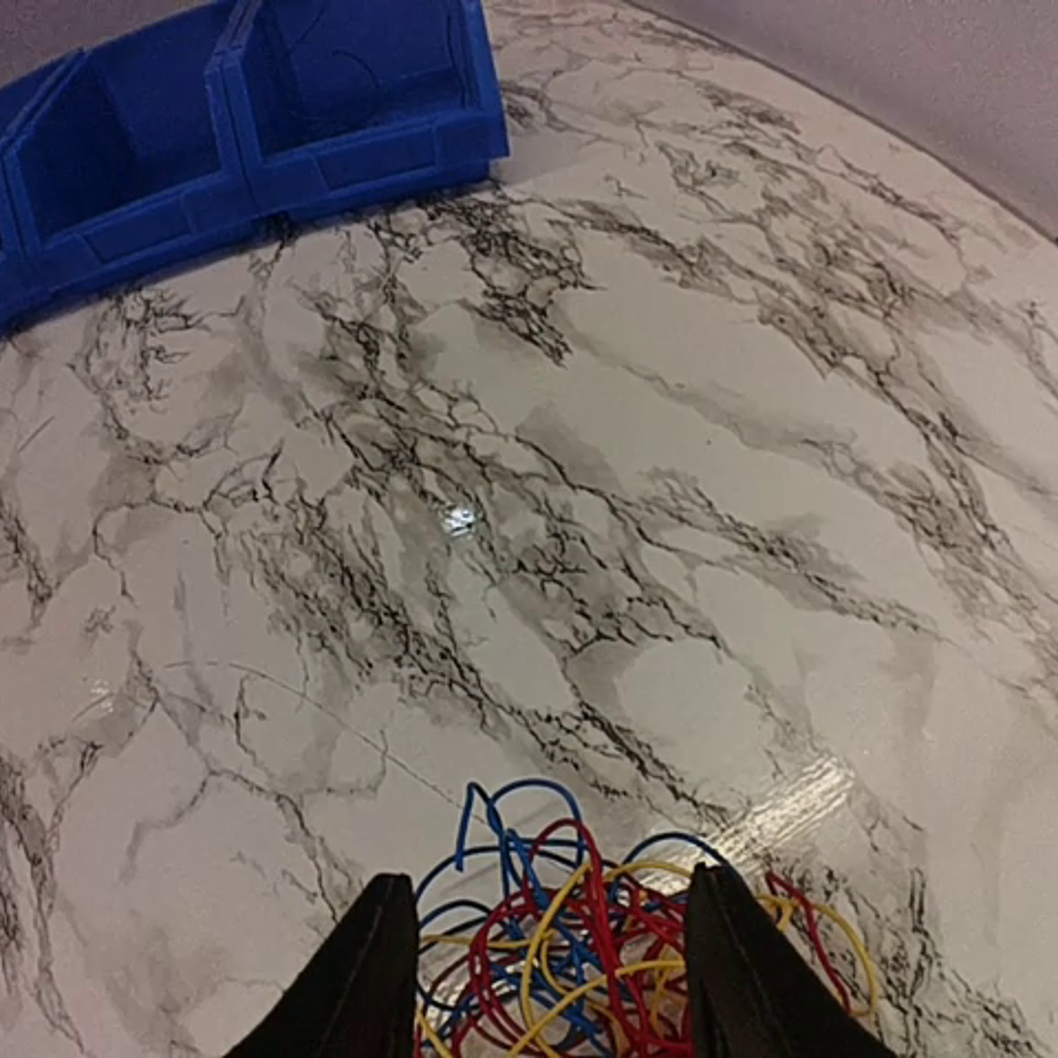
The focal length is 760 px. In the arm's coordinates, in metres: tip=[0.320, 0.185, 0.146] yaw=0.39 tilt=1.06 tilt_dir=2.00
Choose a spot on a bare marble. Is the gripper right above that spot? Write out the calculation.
Bare marble: at (860, 571)
Going straight down, the gripper lands at: (580, 950)
Gap right in the image: about 0.109 m
Gap up in the image: about 0.127 m
Image right, in the arm's axes = (cos(yaw), sin(yaw)) = (cos(0.39), sin(0.39)) = (0.925, 0.380)
Image up, in the arm's axes = (-sin(yaw), cos(yaw)) = (-0.380, 0.925)
Move = gap right * image right + gap up * image up = 0.109 * (0.925, 0.380) + 0.127 * (-0.380, 0.925) = (0.053, 0.159) m
Target = tip + move = (0.320, 0.185) + (0.053, 0.159) = (0.373, 0.344) m
Length of the move = sqrt(0.053^2 + 0.159^2) = 0.168 m
Lined up (within 0.02 m)? 0.168 >= 0.02, so no
